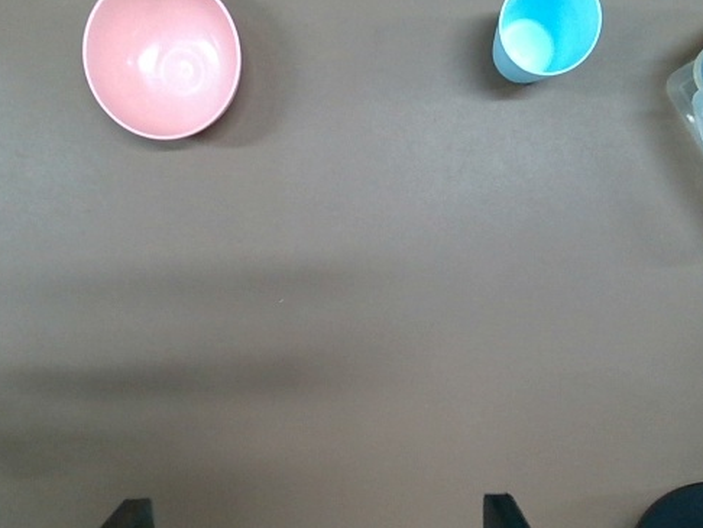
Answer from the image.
depth to the surface at [55, 284]: 55.7 cm
distance camera to the surface at [141, 245]: 54.8 cm
lens-to-surface at [15, 446] distance: 58.0 cm
the surface at [590, 342] depth: 53.2 cm
the surface at [512, 279] depth value: 53.0 cm
